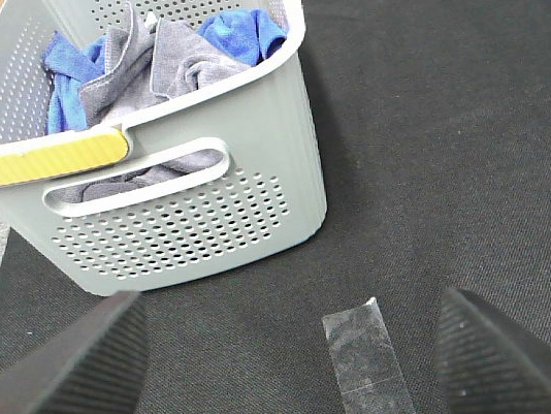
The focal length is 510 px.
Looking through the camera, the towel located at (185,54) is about 47.4 centimetres away.
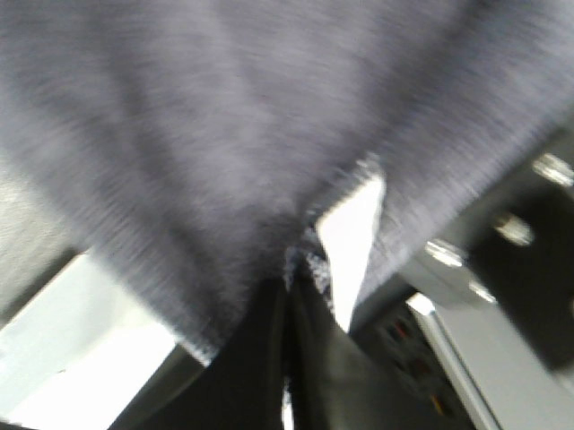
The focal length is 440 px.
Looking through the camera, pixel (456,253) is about 17.6 centimetres away.
